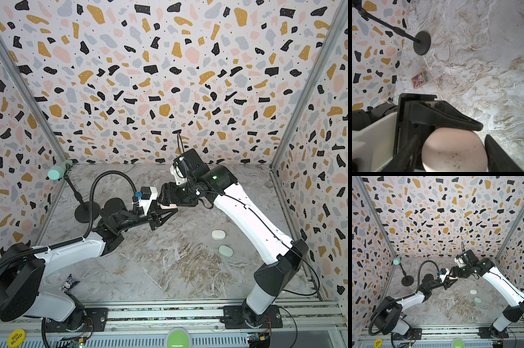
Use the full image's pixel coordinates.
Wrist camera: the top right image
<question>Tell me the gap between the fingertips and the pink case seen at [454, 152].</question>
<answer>0.02 metres away.</answer>
